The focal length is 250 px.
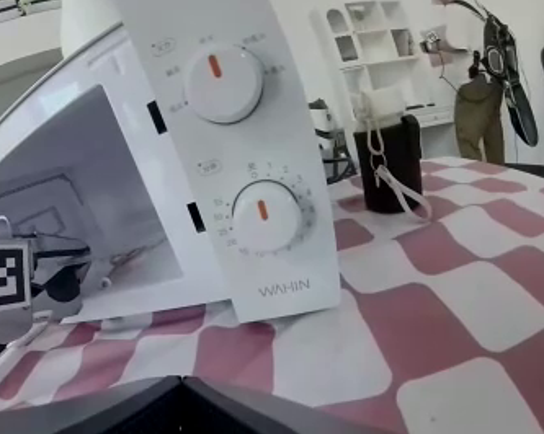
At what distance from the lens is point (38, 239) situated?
0.606ft

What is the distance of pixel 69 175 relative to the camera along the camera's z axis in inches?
15.53

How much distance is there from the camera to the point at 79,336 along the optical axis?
0.208 meters

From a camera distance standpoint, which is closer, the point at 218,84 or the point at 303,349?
the point at 218,84

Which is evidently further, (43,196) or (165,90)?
(43,196)

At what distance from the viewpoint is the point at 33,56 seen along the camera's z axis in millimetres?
1417

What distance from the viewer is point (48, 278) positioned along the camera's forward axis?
182 millimetres

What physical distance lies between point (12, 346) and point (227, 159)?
39.8 centimetres

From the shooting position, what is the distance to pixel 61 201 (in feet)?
1.205

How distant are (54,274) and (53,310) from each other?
0.212 feet

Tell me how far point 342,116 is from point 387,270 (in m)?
2.837

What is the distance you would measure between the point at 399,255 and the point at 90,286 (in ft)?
1.140

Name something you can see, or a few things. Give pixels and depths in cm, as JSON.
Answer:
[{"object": "microwave", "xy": [221, 132], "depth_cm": 13.8}, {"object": "dark cup", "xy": [394, 163], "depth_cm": 31.4}]

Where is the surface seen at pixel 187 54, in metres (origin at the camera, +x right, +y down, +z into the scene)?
(-0.040, -0.091, 0.123)

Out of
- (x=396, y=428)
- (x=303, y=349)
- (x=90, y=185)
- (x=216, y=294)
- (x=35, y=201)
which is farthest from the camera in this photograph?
(x=90, y=185)

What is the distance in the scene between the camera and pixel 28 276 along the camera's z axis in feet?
0.392

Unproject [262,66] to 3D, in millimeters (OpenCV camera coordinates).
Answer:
(-1, -80, 128)

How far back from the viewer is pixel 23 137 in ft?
0.483
